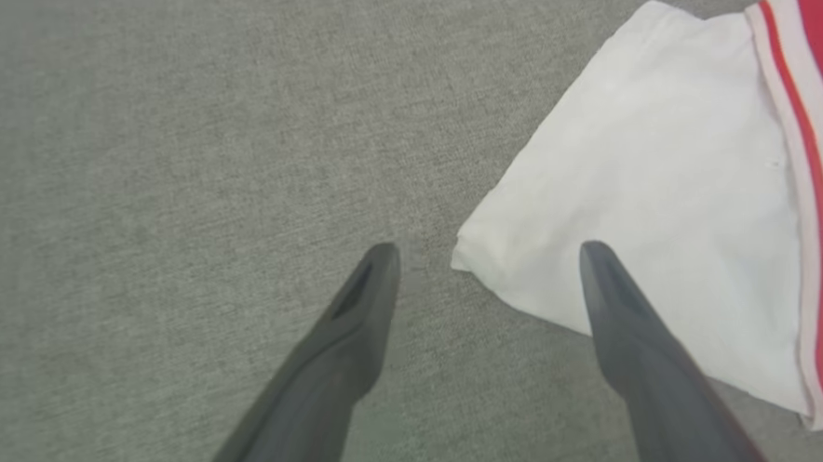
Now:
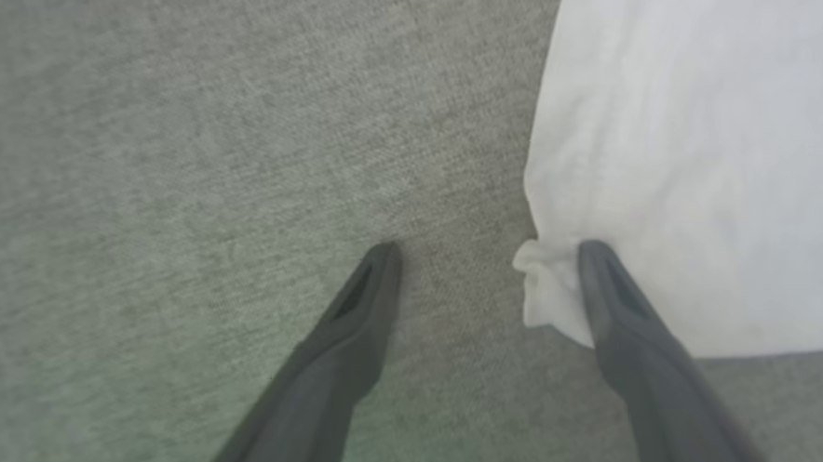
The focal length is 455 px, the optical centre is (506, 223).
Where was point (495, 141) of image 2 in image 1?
[495, 459]
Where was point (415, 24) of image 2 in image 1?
[440, 367]
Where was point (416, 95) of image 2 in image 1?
[439, 423]
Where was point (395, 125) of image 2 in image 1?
[423, 447]
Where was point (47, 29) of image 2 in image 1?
[168, 362]
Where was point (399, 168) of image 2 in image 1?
out of view
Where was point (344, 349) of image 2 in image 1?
on the gripper
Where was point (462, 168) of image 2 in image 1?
out of view
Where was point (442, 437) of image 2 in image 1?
out of view
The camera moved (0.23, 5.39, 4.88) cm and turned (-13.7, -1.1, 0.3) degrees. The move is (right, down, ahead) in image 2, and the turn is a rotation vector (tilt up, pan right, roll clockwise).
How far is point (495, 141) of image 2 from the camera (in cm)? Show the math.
Match in image 1: (495, 459)
Lens distortion: small
With the camera's turn undone = (495, 459) rotated by (13.7, 1.1, -0.3) degrees = (505, 334)
Parallax in y = 334 - 141 = 193 px
Pixels from centre = 334 - 223 = 111 px
Depth = (focal length * move down - pixels from centre * move ahead) / parallax = (455 * 5.39 - 111 * 4.88) / 193 = (2452.45 - 541.68) / 193 = 1910.77 / 193 = 9.9 cm
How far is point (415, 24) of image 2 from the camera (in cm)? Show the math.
Match in image 1: (440, 367)
Lens distortion: small
With the camera's turn undone = (440, 367) rotated by (13.7, 1.1, -0.3) degrees = (452, 254)
Parallax in y = 254 - 24 = 230 px
Pixels from centre = 254 - 223 = 31 px
Depth = (focal length * move down - pixels from centre * move ahead) / parallax = (455 * 5.39 - 31 * 4.88) / 230 = (2452.45 - 151.28) / 230 = 2301.17 / 230 = 10.0 cm
